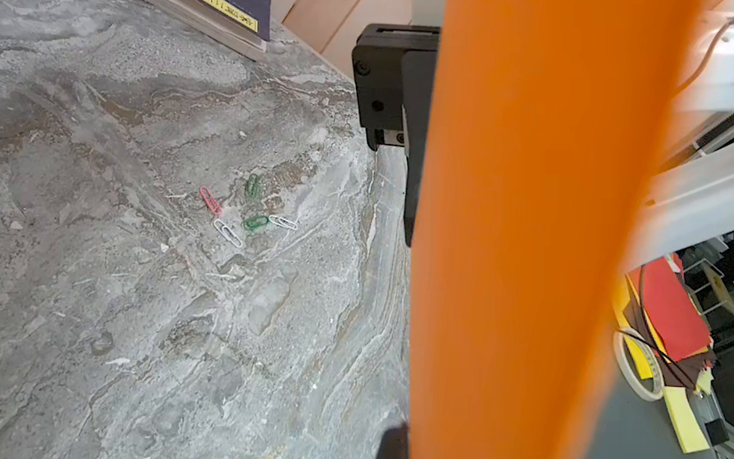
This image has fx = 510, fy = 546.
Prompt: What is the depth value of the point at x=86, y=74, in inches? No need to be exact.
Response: About 16 in.

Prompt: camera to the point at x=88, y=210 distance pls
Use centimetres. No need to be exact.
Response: 36 cm from the camera.

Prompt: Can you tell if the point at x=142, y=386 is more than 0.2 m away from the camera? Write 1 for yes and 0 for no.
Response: 1

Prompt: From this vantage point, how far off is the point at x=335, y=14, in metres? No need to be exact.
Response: I'd say 0.66 m.

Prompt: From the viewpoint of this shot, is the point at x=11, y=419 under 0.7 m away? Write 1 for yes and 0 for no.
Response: 1

